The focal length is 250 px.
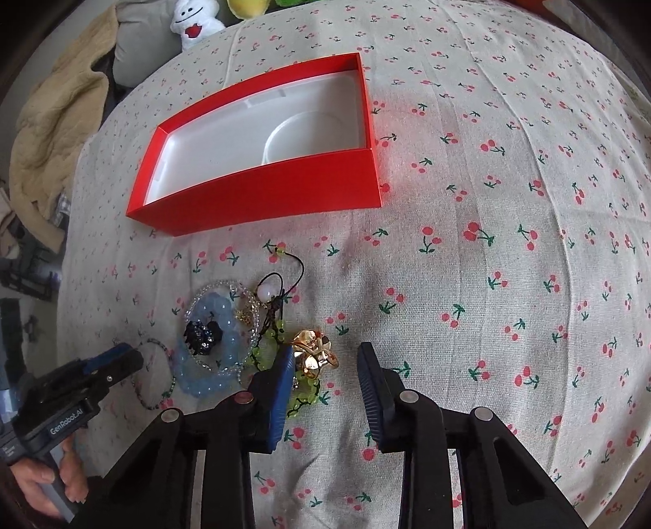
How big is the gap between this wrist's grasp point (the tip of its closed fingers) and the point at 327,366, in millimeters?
7

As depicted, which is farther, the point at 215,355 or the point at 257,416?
the point at 215,355

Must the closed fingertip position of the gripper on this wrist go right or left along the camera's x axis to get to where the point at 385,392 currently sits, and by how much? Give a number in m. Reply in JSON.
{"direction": "right", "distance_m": 0.019}

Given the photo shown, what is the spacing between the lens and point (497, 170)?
12.4 centimetres

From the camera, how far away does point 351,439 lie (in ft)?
0.380

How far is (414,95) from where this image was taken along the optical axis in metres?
0.148

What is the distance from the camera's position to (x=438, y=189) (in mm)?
134

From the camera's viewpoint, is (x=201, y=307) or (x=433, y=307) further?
(x=201, y=307)

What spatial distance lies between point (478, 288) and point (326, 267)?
85mm

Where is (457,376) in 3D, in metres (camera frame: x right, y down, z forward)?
(0.066, 0.045, 0.109)

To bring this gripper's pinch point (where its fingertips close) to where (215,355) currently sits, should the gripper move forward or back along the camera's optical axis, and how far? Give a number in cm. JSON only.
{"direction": "forward", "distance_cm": 2.0}

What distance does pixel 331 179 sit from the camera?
4.53 inches

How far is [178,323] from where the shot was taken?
0.548 ft

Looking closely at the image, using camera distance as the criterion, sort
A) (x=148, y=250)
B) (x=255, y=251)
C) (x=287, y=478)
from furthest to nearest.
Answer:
(x=148, y=250), (x=255, y=251), (x=287, y=478)

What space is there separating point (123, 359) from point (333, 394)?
0.552ft

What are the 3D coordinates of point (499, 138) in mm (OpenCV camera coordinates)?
(125, -107, 125)

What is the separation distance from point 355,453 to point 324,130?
182 mm

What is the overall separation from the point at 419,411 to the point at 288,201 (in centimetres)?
12.4

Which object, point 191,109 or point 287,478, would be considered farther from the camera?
point 191,109

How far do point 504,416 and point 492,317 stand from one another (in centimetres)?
5.5

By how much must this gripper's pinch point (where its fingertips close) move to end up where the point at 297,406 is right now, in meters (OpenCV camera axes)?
(-0.017, 0.029, -0.004)

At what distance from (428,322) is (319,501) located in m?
0.119

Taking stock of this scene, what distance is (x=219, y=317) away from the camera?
0.506ft

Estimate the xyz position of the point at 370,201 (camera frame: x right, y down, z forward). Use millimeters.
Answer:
(25, -49, 137)

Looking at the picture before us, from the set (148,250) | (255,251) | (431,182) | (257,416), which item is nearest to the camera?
(257,416)

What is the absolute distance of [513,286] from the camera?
108 millimetres

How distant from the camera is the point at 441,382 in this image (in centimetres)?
11.0
